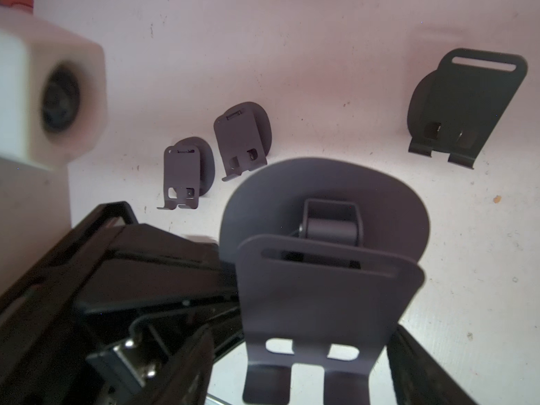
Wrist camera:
Query: What is the projected distance from the fingertips to the dark grey phone stand at [187, 158] along the approach direction? No need to be exact. Tell me briefly.
Result: Around 26 cm to go.
Query: Which way should I jog the tool to line it up with the dark grey phone stand at [187, 158], left or right? Tell me briefly.
Result: Going by the photo, left.
